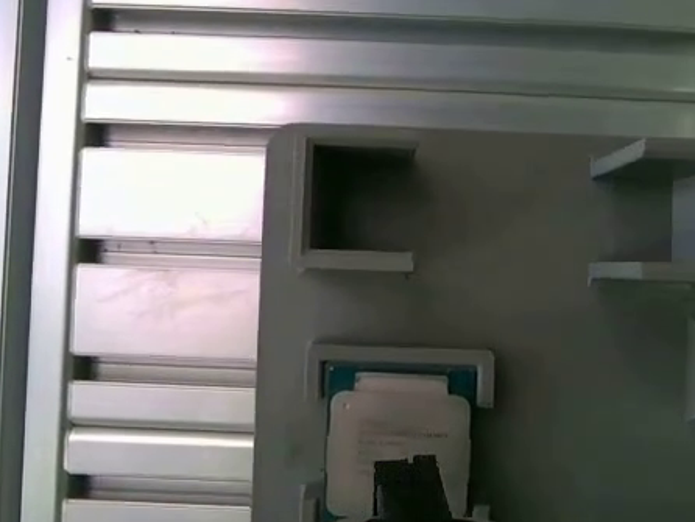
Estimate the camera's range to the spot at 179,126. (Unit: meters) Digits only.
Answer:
0.214
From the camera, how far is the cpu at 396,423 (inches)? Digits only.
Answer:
7.4
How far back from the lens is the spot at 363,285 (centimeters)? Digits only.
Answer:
20.3
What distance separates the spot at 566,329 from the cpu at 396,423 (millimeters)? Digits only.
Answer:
64
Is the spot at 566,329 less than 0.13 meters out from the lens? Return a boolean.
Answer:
false
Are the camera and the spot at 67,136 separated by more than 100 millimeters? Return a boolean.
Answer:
true
